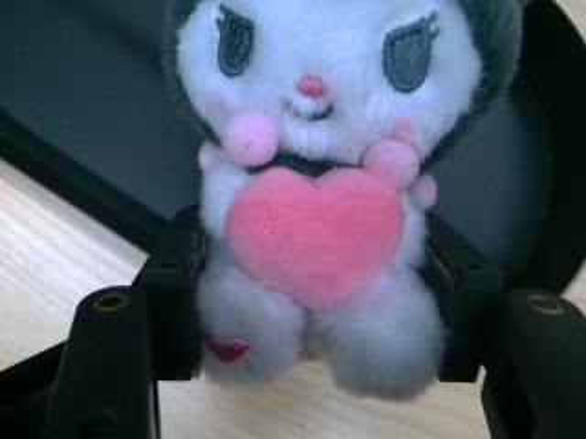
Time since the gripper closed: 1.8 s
Which is the more distant of pixel 394,335 and pixel 513,138?

Pixel 513,138.

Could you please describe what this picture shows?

A white and dark plush toy with a pink heart on its front is held between two black gripper jaws, with a black object and a light wood-grain surface behind it.

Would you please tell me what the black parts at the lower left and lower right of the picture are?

They are the jaws of a gripper.

Could you estimate how far the small white plush toy seen at 314,183 is from the camera (m)?

0.065 meters.

Which one is closer to the lens, pixel 401,341 or pixel 564,66, in this image?

Pixel 401,341.

Quick one: depth of pixel 409,145 (m)?

0.065 meters.

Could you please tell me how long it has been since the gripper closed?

It has been 1.8 seconds since the gripper closed.

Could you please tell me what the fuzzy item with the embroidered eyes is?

It is a plush toy.

